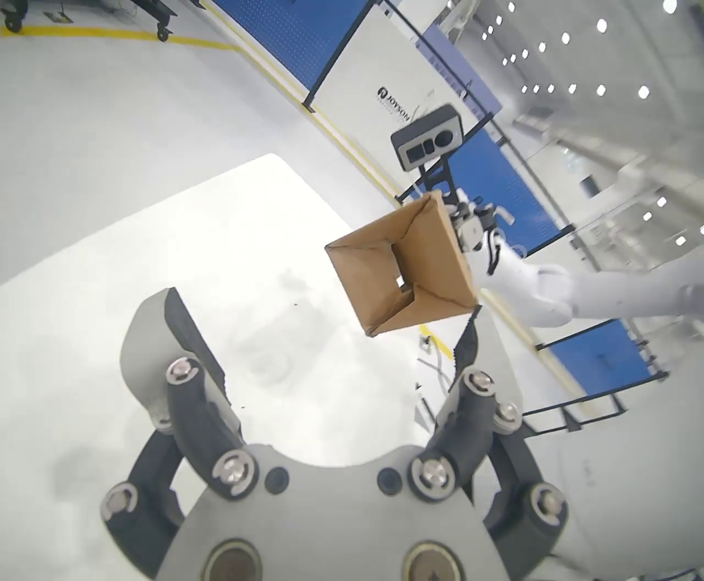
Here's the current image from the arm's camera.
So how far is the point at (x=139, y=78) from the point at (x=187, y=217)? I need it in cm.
approx. 168.0 centimetres

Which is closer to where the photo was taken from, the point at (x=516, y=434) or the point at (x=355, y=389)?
the point at (x=516, y=434)

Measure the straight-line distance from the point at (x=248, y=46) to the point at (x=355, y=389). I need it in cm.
approx. 357.5 centimetres

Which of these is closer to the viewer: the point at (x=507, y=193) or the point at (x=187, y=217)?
the point at (x=187, y=217)

